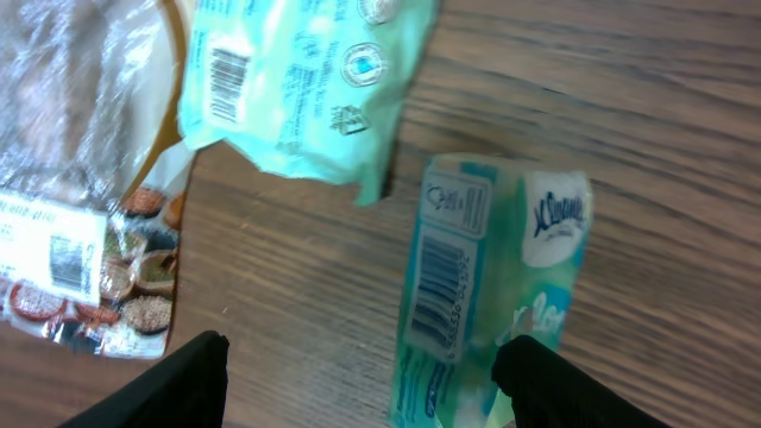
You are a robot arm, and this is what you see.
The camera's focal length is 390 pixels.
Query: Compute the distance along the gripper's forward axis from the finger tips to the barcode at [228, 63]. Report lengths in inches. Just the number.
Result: 2.4
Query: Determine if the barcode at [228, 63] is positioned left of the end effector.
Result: yes
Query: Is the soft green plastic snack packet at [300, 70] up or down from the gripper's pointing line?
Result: up
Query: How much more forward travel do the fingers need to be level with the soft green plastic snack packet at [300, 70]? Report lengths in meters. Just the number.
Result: 0.053
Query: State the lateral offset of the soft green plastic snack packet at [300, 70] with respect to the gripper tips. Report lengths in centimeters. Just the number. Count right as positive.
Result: -2.4
